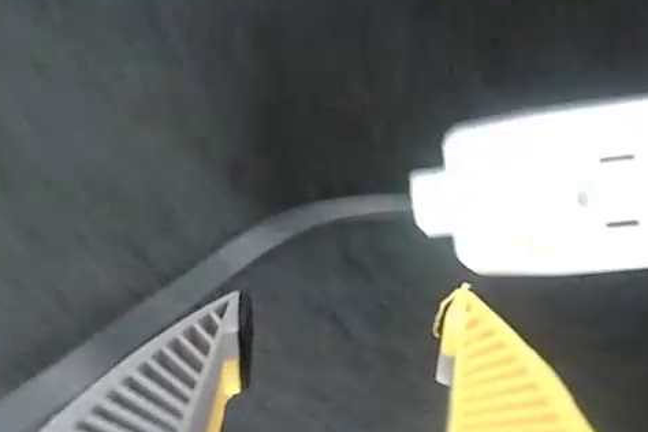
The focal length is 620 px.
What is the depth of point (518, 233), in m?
0.124
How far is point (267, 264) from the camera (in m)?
0.159
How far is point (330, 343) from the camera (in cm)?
15.8
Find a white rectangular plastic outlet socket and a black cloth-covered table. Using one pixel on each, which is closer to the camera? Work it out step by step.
White rectangular plastic outlet socket: at (594, 183), depth ≈ 11.7 cm
Black cloth-covered table: at (60, 60), depth ≈ 16.4 cm
Depths: 11.7 < 16.4
Closer: white rectangular plastic outlet socket
